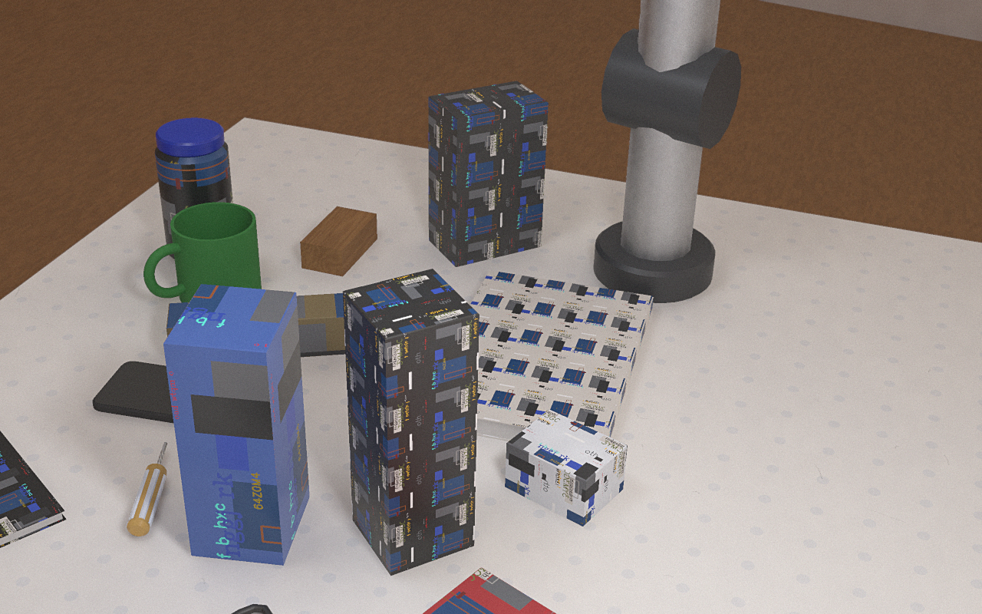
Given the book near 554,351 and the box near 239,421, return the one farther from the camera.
I'd go with the book.
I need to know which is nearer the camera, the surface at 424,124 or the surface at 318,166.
Pretty sure it's the surface at 318,166.
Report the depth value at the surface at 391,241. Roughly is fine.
It's 1.3 m away.
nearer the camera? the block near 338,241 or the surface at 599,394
It's the surface at 599,394.
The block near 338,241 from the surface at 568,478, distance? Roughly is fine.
About 0.4 m apart.
